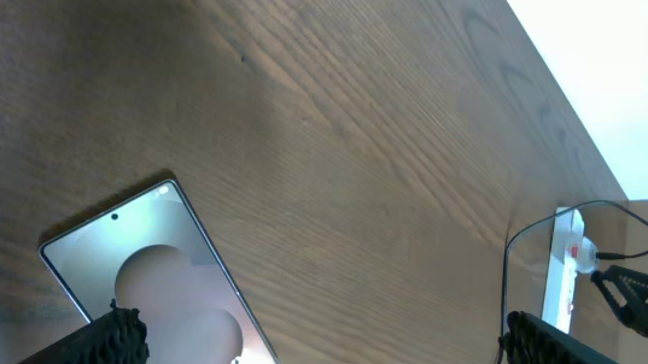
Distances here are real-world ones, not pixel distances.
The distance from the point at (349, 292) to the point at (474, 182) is 242 mm.
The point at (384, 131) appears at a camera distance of 380 mm.
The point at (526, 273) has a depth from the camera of 574 mm.
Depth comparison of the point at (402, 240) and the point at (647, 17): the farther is the point at (647, 17).
